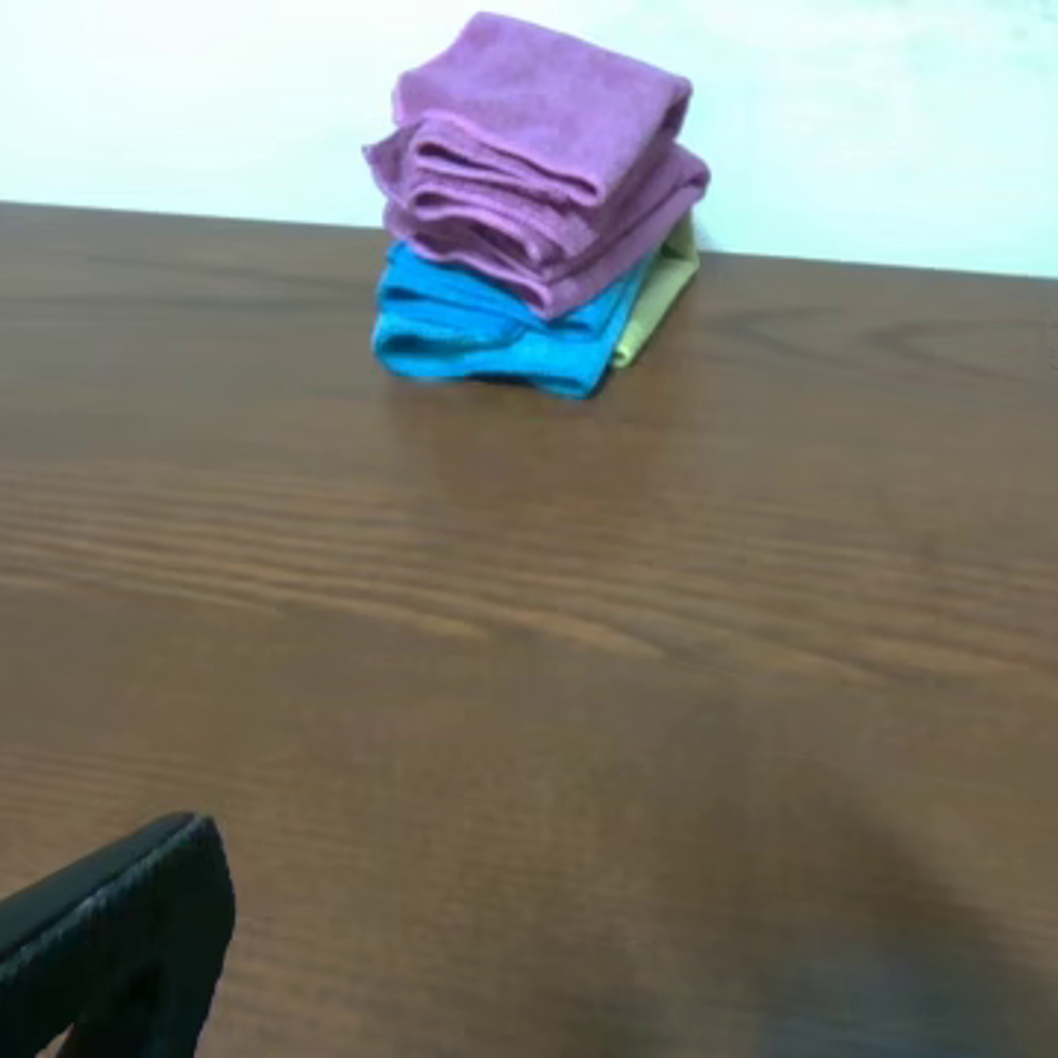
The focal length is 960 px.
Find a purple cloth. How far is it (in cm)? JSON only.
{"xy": [539, 174], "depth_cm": 40.4}
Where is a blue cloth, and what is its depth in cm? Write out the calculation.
Pixel: (459, 333)
Edge pixels: (380, 317), (621, 326)
Span in pixels = √((621 − 380)² + (326 − 317)²) = 241 px
Real span ≈ 11.5 cm
Depth = focal length × real span / span in pixels = 960 × 11.5 / 241 = 45.8 cm
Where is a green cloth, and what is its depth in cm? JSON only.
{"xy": [668, 280], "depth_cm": 54.1}
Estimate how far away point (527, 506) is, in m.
0.393
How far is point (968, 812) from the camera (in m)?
0.283
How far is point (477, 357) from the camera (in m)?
0.457
